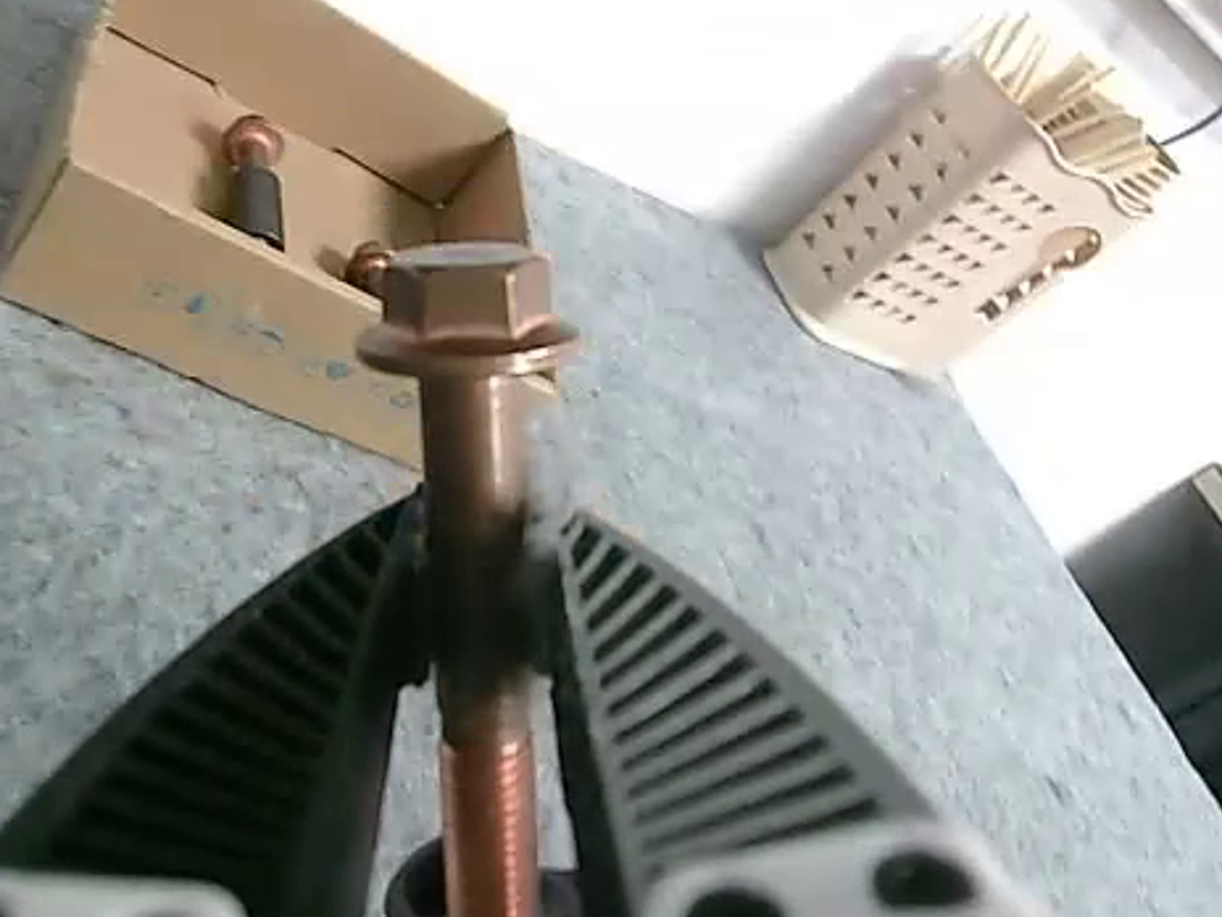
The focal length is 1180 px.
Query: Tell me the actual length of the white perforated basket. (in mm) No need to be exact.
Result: 197
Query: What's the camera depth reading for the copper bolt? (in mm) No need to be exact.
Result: 102
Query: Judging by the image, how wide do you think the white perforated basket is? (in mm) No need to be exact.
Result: 134
